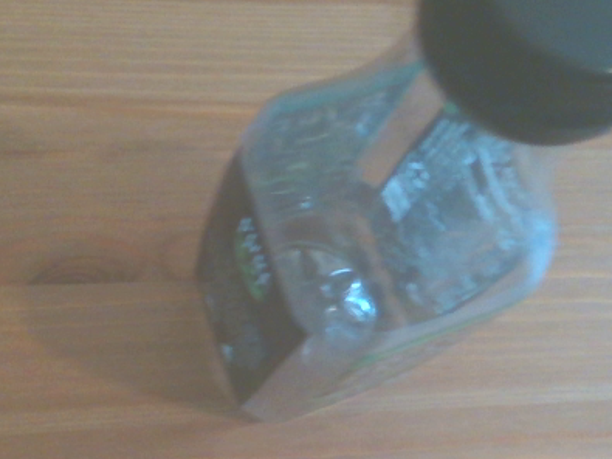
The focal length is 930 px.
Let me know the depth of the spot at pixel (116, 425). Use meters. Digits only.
0.289

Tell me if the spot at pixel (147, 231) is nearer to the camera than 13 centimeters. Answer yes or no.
No

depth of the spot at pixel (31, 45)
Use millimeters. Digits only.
325

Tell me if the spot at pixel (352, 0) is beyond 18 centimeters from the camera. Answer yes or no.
Yes

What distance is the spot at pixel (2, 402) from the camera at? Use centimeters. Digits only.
28.5

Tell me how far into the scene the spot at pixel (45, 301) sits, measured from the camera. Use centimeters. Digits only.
29.7

